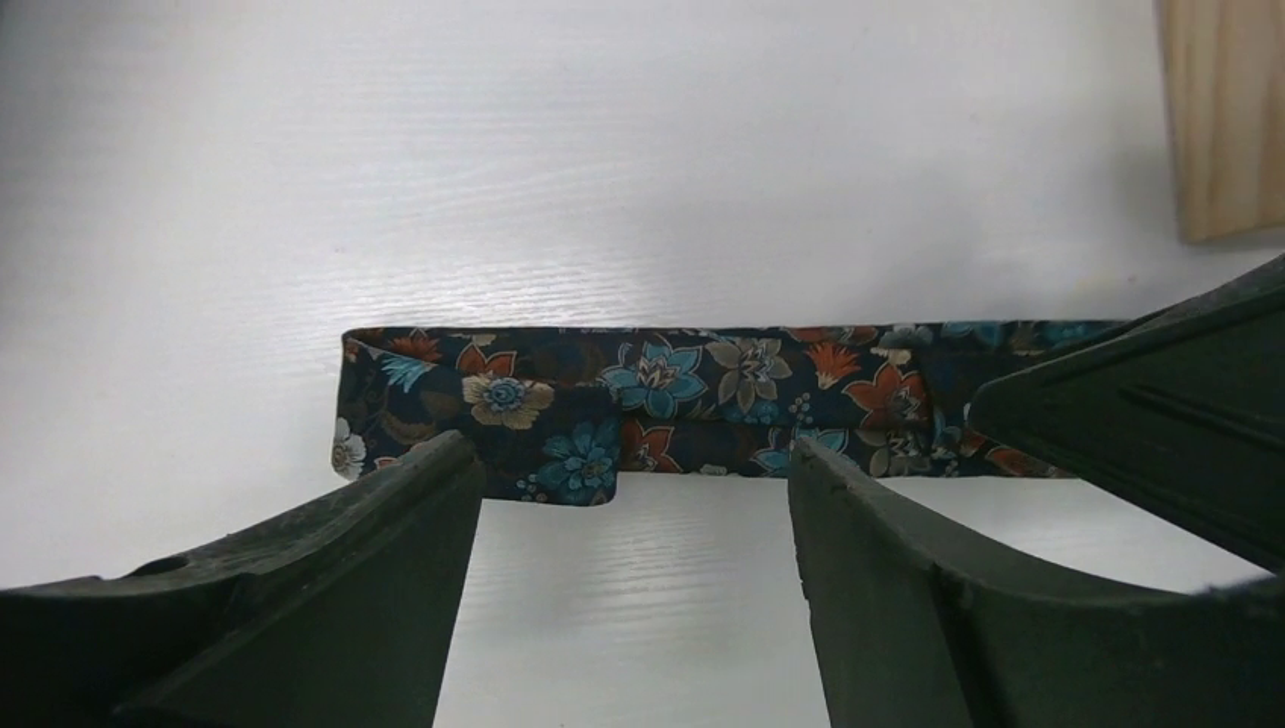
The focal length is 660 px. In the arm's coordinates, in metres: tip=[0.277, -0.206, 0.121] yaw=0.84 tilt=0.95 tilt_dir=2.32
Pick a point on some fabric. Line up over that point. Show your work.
Fabric: at (578, 402)
Going straight down, the gripper lands at: (614, 434)
Offset right in the picture ≈ -0.012 m
Offset up in the picture ≈ 0.011 m
Picture right, in the arm's axes = (cos(yaw), sin(yaw)) = (cos(0.84), sin(0.84)) = (0.667, 0.745)
Picture up, in the arm's axes = (-sin(yaw), cos(yaw)) = (-0.745, 0.667)
Move = offset right · picture right + offset up · picture up = -0.012 · (0.667, 0.745) + 0.011 · (-0.745, 0.667) = (-0.016, -0.002) m
Target = tip + move = (0.277, -0.206) + (-0.016, -0.002) = (0.261, -0.208) m
Length of the move = √((-0.016)² + (-0.002)²) = 0.016 m
Lined up to begin with (within 0.02 m)? 0.016 < 0.02, so yes
